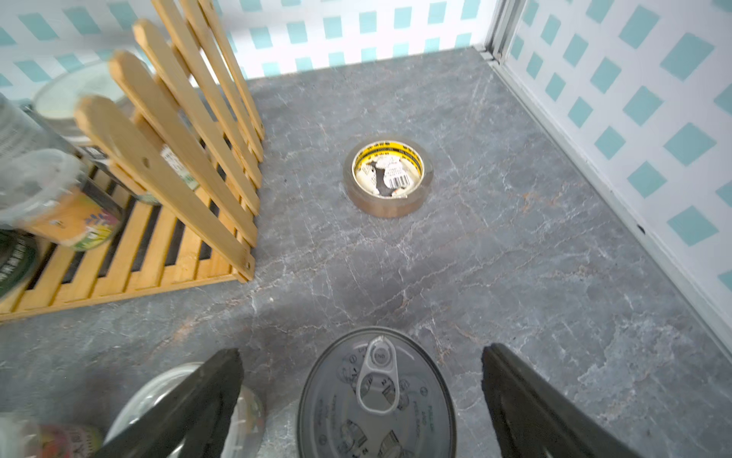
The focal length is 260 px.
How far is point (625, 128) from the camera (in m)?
0.308
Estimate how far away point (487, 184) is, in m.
0.296
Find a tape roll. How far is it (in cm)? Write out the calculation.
Location: (387, 166)
Edges: (343, 175), (432, 175)
Span in pixels = 432 - 343 = 89 px
Real span: about 9.7 cm
Depth = focal length * real span / span in pixels = 260 * 9.7 / 89 = 28.3 cm
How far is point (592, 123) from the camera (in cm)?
34.8
